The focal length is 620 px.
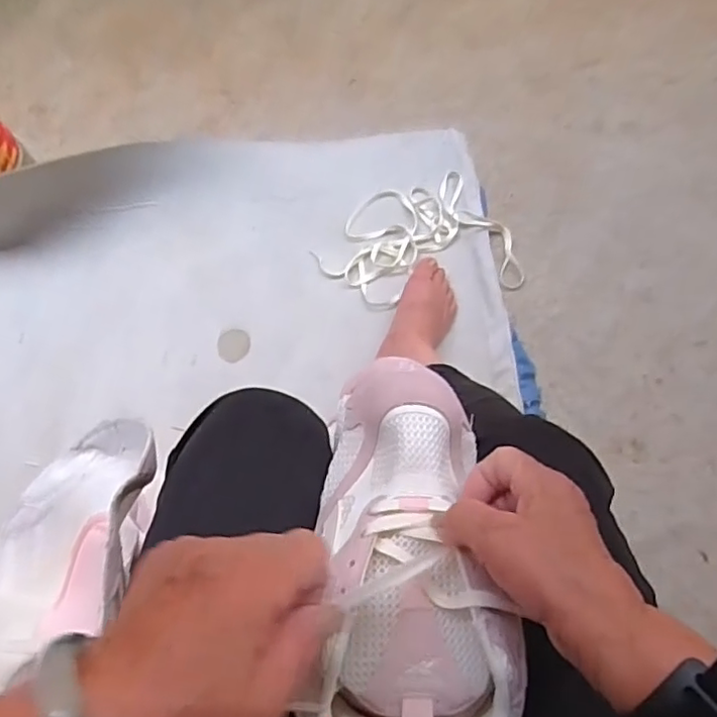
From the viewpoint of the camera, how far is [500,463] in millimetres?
345

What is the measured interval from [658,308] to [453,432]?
59.7 cm

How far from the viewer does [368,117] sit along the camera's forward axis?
100.2cm

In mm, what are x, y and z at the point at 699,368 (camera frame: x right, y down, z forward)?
(446, 13, 809)

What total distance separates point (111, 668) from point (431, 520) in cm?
18.3

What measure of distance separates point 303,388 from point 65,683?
0.628 meters

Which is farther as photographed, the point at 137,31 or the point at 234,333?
the point at 137,31

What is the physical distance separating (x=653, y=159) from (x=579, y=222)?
16.9cm

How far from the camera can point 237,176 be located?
3.039ft

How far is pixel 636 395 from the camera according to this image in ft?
2.681

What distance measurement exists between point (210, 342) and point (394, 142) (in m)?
0.416

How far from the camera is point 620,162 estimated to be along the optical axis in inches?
36.75

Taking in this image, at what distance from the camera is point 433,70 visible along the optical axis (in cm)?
101.8

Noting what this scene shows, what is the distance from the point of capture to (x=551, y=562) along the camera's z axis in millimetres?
275

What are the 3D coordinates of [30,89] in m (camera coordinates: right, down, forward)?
(-0.537, -0.441, 1.014)

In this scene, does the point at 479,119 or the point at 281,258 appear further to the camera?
the point at 479,119

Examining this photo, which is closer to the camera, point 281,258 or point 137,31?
point 281,258

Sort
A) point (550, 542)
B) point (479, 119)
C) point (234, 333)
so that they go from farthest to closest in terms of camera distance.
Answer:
point (479, 119) > point (234, 333) > point (550, 542)

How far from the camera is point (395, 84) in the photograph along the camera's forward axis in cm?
102.0

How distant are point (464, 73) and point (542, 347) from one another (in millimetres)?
491

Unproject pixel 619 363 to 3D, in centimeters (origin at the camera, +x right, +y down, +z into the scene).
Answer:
(35.1, 0.6, 83.1)

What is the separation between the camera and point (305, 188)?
0.919m

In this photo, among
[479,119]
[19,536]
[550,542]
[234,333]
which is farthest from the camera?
[479,119]
